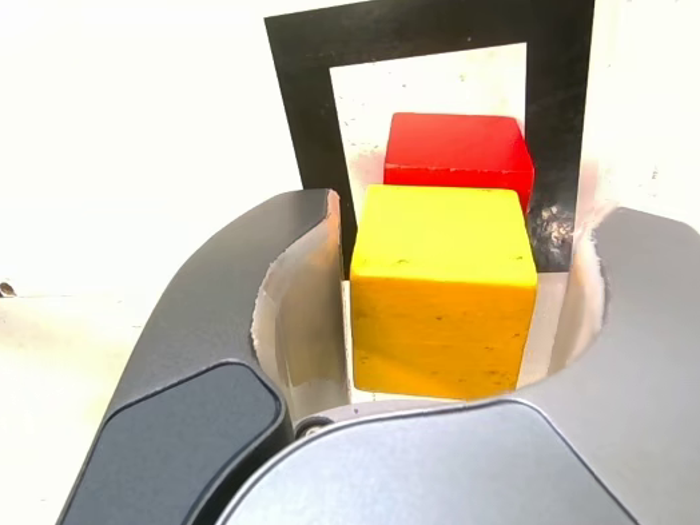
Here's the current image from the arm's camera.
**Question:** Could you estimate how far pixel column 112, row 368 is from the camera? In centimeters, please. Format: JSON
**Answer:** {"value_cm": 28}

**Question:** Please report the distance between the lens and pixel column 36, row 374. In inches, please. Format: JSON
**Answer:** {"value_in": 12}

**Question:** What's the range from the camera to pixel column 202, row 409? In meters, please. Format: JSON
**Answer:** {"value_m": 0.07}

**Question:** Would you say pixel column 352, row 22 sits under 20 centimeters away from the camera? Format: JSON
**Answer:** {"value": true}

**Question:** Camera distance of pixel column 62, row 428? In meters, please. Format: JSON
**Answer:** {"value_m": 0.33}

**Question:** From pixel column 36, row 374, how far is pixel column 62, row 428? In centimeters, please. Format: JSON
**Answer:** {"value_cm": 5}

